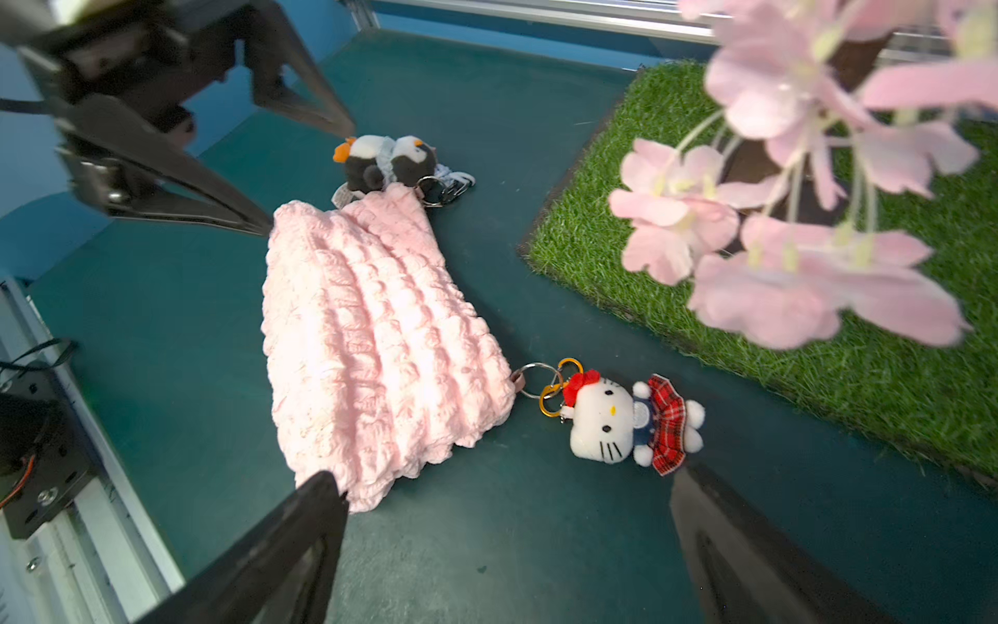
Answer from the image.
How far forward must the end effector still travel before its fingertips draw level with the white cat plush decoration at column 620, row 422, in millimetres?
132

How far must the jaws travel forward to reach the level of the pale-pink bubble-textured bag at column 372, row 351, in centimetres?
17.5

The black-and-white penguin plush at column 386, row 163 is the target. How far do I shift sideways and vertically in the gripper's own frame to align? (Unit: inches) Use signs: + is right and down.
[-5.5, -1.4]

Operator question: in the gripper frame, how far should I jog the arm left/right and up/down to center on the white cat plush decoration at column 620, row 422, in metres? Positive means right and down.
[+0.089, +0.105]

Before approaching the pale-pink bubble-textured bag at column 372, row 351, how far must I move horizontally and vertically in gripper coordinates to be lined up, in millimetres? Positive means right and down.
[-105, +76]

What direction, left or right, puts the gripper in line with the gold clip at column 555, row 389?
right

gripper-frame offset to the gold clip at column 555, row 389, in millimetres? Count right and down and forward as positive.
[+48, +114, +177]

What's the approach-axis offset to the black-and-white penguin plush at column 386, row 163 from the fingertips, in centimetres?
38.8

